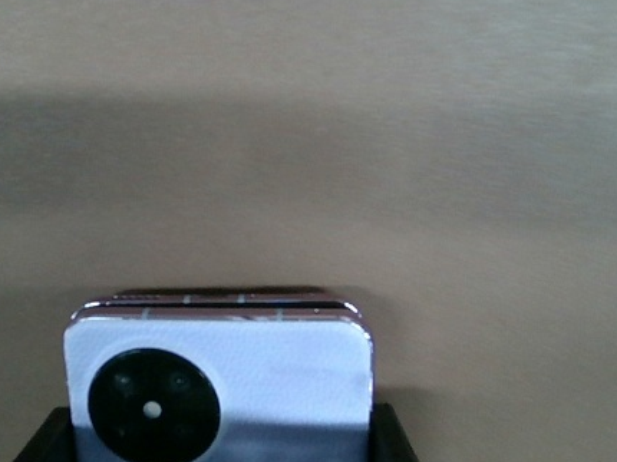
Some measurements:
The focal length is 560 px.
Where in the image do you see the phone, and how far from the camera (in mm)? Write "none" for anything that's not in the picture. (218, 426), 131 millimetres
